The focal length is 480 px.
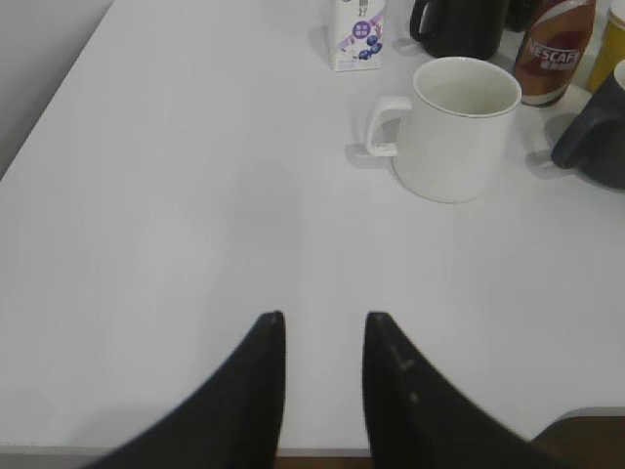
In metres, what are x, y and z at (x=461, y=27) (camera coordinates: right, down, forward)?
(0.159, -0.203, 0.518)

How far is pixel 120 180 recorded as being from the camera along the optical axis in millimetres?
412

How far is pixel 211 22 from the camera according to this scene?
60.2 centimetres

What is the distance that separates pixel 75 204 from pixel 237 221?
5.25 inches

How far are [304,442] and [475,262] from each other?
178 millimetres

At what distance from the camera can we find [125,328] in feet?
1.043

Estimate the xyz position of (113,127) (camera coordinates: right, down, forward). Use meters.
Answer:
(-0.189, -0.085, 0.459)

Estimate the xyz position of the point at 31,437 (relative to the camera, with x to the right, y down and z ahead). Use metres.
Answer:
(-0.158, 0.124, 0.272)

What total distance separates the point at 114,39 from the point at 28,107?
0.409 feet

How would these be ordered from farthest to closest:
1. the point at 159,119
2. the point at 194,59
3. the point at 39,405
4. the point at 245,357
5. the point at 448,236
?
the point at 194,59, the point at 159,119, the point at 448,236, the point at 39,405, the point at 245,357

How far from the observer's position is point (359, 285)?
0.343 metres

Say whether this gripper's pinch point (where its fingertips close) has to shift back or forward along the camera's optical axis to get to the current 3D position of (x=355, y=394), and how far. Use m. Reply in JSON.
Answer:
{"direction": "forward", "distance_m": 0.170}

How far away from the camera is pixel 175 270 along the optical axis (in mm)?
350

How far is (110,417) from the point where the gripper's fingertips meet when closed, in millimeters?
216

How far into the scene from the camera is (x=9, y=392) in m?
0.289

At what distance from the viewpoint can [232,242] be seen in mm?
367

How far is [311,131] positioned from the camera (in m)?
0.460

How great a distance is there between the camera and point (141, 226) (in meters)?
0.377

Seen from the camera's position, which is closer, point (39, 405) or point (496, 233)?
point (39, 405)

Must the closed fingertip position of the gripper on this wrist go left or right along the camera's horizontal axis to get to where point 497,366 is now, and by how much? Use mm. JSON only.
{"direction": "right", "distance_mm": 114}

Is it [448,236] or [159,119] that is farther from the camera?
[159,119]

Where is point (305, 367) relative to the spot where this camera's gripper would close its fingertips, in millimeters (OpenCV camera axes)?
(-7, 63, 181)

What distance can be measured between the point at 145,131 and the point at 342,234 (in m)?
0.220

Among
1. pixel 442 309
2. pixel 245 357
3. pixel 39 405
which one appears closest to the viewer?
pixel 245 357

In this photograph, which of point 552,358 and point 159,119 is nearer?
point 552,358

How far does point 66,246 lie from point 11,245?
4.1cm

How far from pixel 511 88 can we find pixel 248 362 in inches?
14.21
